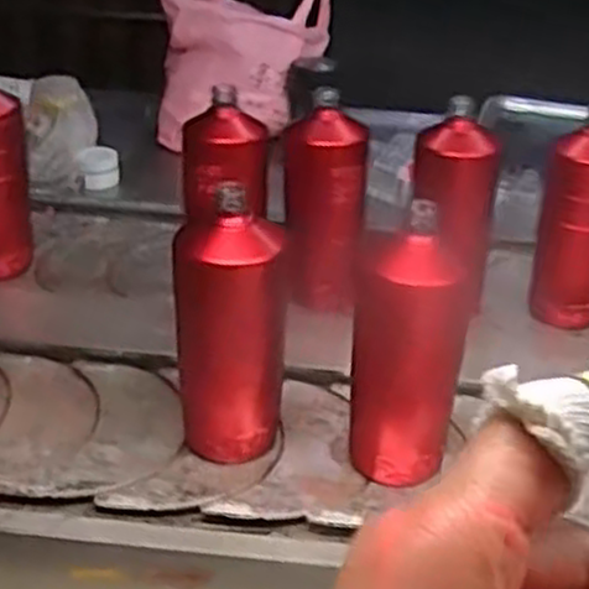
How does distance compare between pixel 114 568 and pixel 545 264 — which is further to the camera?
pixel 545 264

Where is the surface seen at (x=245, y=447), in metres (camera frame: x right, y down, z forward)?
(-0.036, 0.115, 0.708)

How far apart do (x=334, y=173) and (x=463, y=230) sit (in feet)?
0.44

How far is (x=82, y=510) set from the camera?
0.67 m

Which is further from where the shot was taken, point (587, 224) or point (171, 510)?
point (587, 224)

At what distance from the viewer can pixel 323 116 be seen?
0.86 metres

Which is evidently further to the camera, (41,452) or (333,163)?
(333,163)

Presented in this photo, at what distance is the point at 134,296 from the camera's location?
0.96 metres

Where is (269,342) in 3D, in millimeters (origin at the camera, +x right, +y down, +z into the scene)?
(-19, 35, 691)

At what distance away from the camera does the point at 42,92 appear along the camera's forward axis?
1.27m

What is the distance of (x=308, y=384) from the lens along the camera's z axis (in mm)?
804

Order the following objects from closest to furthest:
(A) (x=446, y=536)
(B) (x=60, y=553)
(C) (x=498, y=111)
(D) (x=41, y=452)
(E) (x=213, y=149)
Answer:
(A) (x=446, y=536)
(B) (x=60, y=553)
(D) (x=41, y=452)
(E) (x=213, y=149)
(C) (x=498, y=111)

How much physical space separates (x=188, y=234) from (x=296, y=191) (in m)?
0.25

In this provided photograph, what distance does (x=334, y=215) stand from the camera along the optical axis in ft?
2.92

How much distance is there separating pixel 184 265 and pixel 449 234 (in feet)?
0.99

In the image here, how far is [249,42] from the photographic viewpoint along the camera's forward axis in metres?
1.34

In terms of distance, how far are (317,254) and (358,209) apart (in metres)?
0.06

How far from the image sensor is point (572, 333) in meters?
0.89

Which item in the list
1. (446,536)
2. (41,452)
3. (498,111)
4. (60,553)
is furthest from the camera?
(498,111)

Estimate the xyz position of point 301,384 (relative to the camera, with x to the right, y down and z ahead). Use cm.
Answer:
(0.6, 7.6, 79.8)

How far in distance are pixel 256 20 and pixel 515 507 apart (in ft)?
4.07

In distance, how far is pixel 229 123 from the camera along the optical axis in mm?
852

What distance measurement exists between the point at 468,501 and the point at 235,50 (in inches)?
47.84
